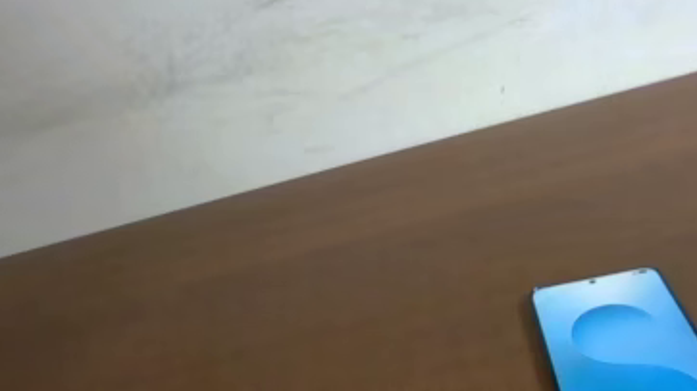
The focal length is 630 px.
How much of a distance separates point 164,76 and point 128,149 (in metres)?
0.086

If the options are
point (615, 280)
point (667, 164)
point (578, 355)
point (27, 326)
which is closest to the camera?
point (578, 355)

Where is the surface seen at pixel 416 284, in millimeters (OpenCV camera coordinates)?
(47, 61, 425)

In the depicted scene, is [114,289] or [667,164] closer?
[667,164]

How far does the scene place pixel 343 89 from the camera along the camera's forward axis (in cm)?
60.7

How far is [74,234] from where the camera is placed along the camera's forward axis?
0.668 metres

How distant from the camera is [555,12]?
22.81 inches

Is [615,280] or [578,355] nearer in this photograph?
[578,355]

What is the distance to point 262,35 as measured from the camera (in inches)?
22.99

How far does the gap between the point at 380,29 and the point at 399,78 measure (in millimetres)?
49

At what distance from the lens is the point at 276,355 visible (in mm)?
399

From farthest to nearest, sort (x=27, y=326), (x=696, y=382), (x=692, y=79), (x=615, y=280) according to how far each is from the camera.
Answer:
1. (x=692, y=79)
2. (x=27, y=326)
3. (x=615, y=280)
4. (x=696, y=382)

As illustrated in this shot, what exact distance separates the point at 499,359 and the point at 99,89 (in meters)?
0.454

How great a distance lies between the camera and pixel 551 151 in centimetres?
54.3

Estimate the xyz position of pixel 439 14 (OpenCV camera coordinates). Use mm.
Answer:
(84, -164, 579)

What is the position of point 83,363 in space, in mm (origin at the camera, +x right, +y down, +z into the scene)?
(-193, 123, 454)

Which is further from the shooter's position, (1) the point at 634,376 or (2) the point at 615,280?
(2) the point at 615,280

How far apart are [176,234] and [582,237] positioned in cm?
37.6

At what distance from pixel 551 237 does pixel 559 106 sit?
0.761 feet

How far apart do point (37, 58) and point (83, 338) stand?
0.270 m

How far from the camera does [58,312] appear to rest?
1.745 feet

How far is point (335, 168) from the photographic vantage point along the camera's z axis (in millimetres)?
639

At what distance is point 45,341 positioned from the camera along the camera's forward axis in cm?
49.6
